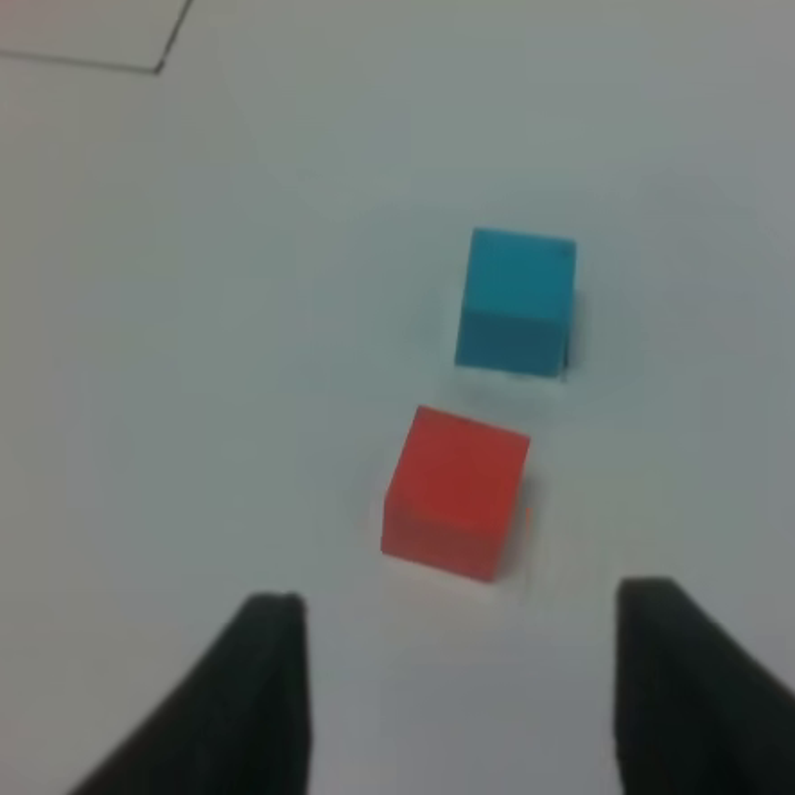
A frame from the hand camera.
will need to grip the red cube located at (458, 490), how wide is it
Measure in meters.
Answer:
Approx. 0.041 meters.
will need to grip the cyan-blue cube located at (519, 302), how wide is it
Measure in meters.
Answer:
Approx. 0.040 meters.
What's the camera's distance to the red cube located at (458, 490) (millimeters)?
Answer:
Approx. 358 millimeters.
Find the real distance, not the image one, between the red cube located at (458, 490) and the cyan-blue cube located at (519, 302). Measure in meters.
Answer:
Approx. 0.082 meters.
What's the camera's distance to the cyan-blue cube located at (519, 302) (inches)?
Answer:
Approx. 15.8 inches.
